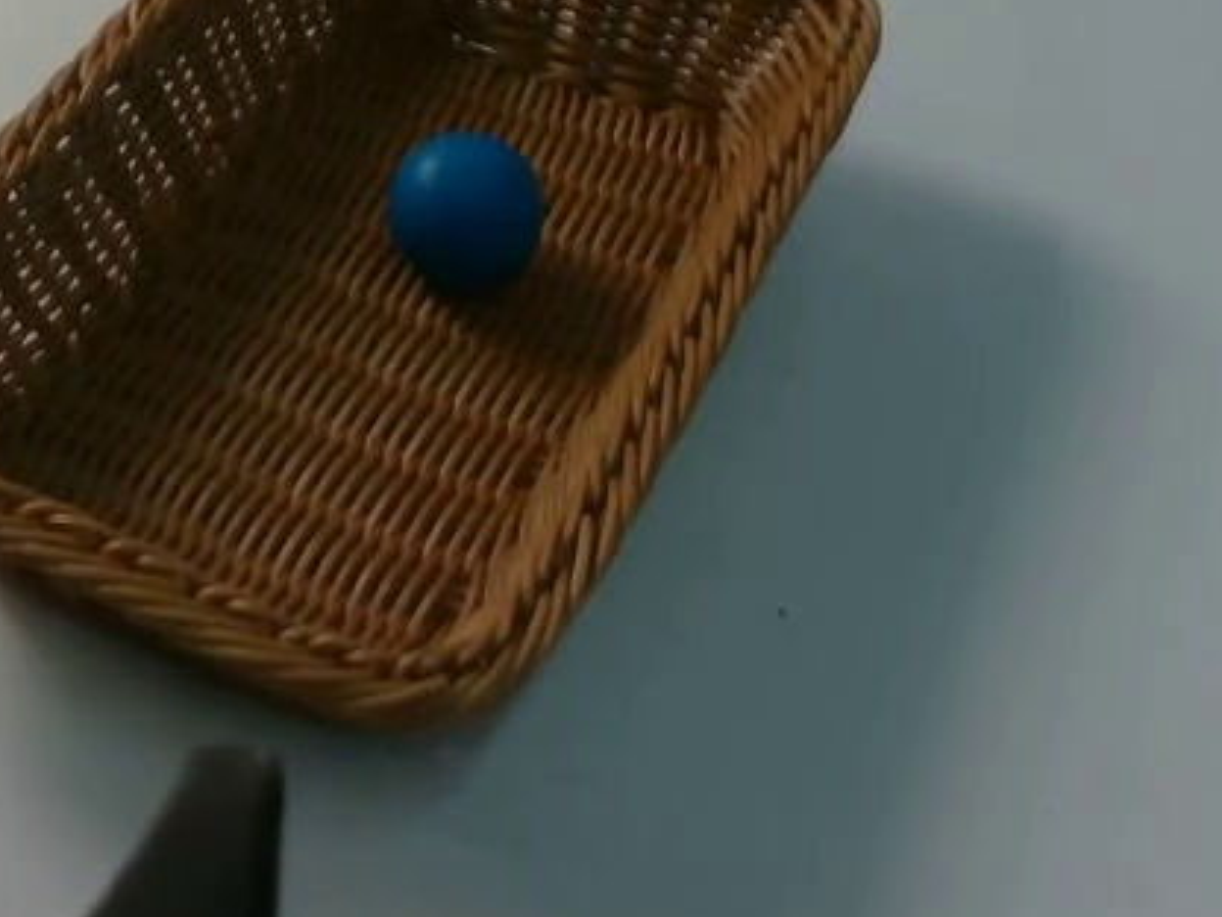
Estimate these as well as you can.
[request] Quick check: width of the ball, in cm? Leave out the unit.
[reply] 4.6
